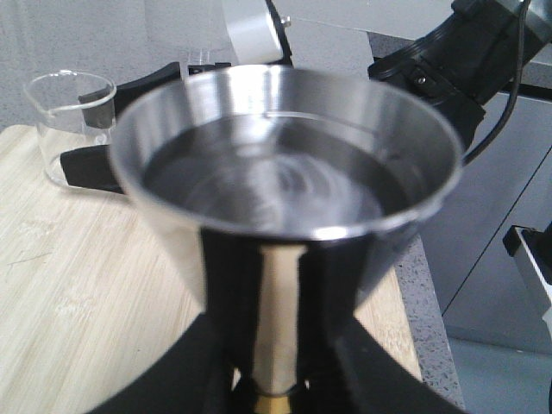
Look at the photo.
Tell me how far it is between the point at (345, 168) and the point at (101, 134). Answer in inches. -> I'd say 8.5 in.
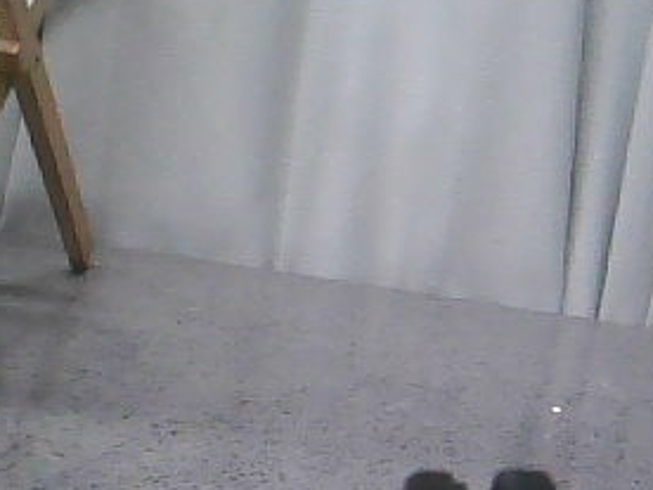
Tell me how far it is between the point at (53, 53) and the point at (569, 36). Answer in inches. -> I'd say 13.0 in.
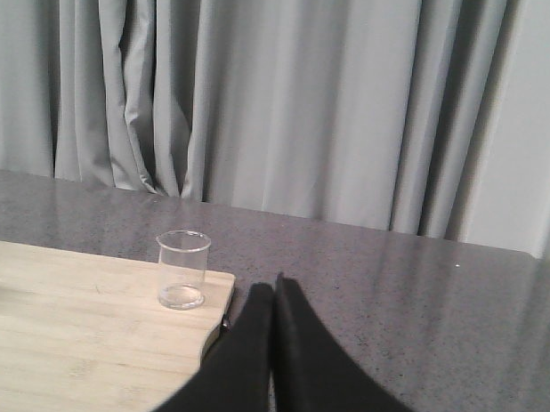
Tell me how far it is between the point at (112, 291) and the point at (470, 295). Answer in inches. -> I'd say 17.0 in.
